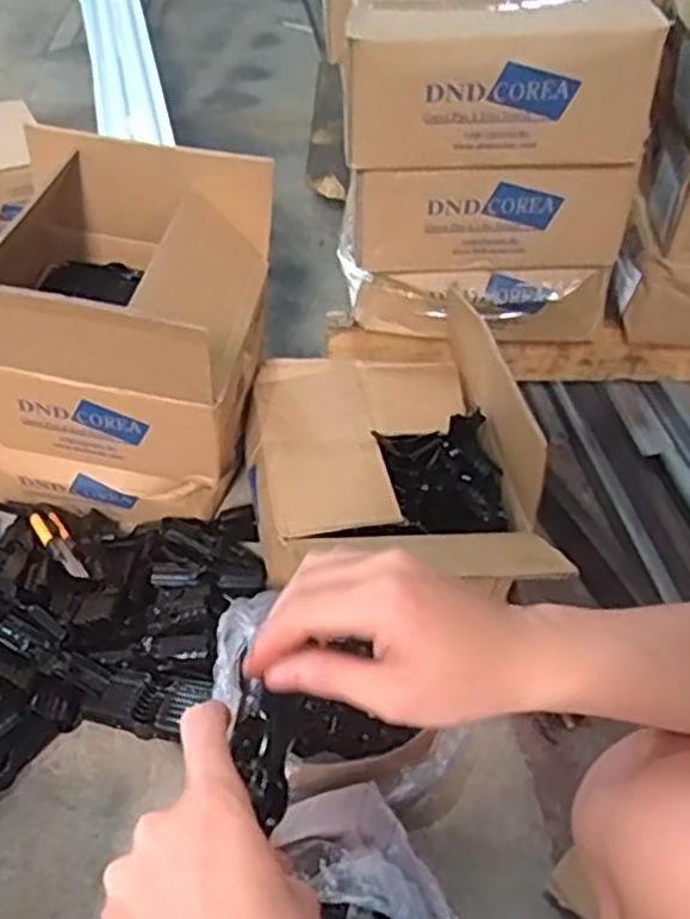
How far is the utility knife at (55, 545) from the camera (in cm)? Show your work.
Edge pixels: (38, 512), (79, 578)
True span across the view ≈ 9.1 cm
Span in the image = √((79 − 38)² + (578 − 512)²) = 78 px
Focal length ≈ 820 px
Distance = focal length × true span / span in the image = 820 × 9.1 / 78 = 95.7 cm
